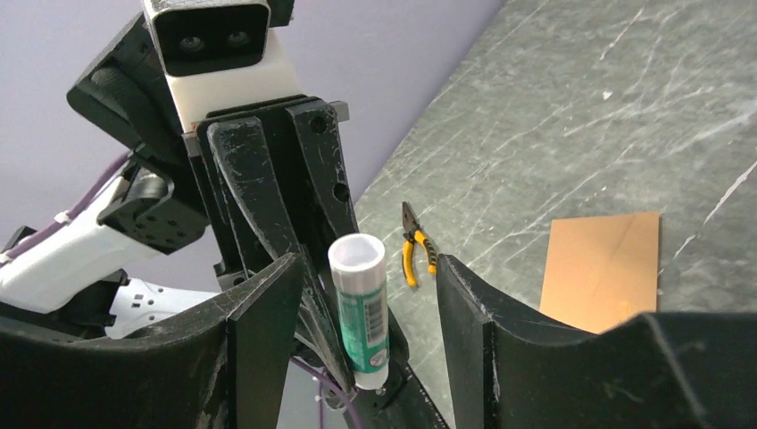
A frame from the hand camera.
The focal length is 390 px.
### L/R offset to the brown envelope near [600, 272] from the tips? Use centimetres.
Right by 22.8 centimetres

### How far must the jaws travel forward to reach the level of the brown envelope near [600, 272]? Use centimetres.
12.9 centimetres

